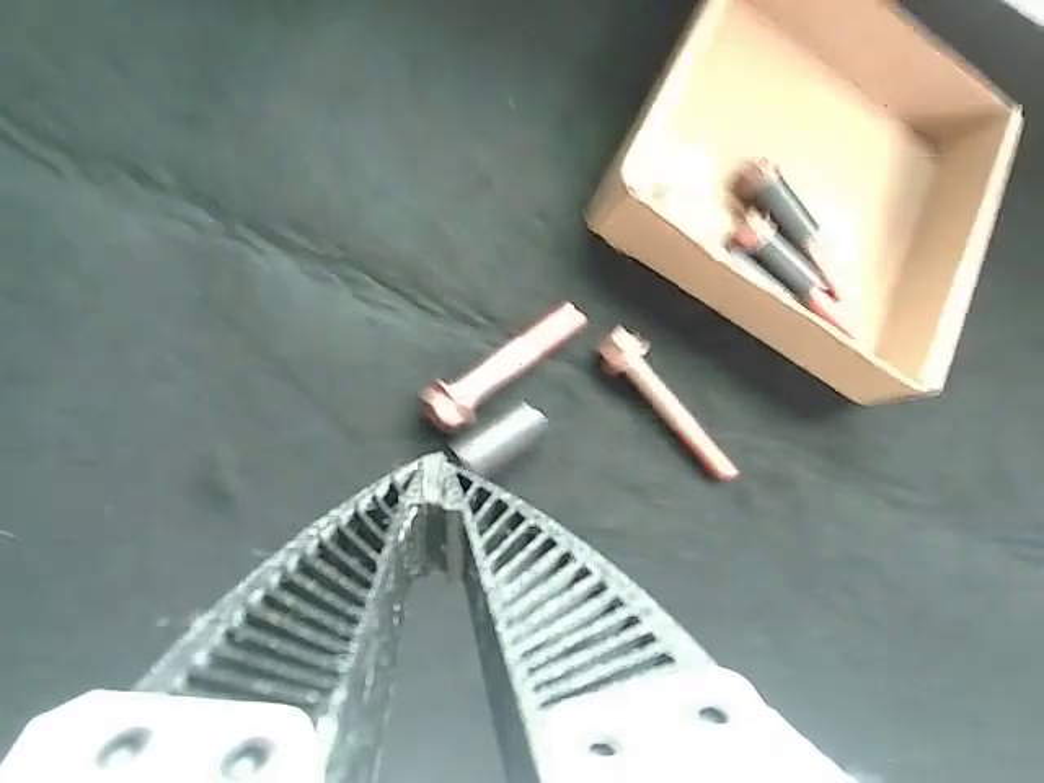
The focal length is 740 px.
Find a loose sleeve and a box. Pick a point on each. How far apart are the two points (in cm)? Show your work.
Loose sleeve: at (501, 434), depth: about 26.1 cm
Box: at (654, 229), depth: about 27.0 cm
Gap across the image: about 9.3 cm
Depth gap = 27.0 - 26.1 = 0.9 cm
Distance = sqrt(gap across the image^2 + depth gap^2) = sqrt(9.3^2 + 0.9^2) = 9.3 cm
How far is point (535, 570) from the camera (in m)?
0.099
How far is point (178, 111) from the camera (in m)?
0.263
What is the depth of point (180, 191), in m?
0.259
